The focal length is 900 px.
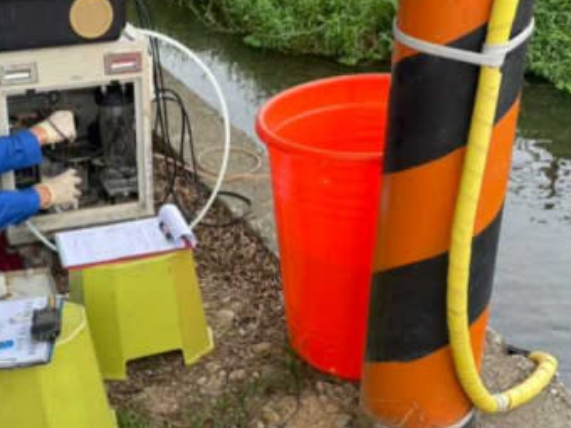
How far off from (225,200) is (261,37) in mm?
2897

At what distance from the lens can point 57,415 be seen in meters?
2.32

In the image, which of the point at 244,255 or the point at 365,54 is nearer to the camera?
the point at 244,255

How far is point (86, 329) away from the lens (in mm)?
2390

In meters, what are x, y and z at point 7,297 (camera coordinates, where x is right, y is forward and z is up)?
(-0.91, 2.85, -0.27)

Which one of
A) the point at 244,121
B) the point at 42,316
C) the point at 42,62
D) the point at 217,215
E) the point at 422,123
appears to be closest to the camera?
the point at 422,123

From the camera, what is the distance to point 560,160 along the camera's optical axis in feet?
16.2

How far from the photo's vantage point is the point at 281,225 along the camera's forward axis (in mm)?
2644

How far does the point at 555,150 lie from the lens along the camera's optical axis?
198 inches

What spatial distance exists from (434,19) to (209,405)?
137 centimetres

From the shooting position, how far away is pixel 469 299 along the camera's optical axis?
219 cm

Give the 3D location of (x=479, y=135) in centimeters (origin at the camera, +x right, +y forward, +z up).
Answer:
(40, 194, 16)

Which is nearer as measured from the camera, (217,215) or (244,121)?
(217,215)

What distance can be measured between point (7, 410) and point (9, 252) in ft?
4.12

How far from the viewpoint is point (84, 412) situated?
93.9 inches

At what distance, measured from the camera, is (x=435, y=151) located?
1.99 metres

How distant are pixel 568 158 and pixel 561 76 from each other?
39.7 inches

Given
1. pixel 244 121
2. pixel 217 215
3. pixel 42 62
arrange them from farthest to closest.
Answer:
pixel 244 121, pixel 217 215, pixel 42 62

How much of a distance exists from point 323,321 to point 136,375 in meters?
0.65

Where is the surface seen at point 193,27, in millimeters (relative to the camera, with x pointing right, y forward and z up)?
(-731, 7132, 1470)

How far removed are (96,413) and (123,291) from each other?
1.35 ft

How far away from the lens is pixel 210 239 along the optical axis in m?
3.68

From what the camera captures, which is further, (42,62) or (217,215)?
(217,215)
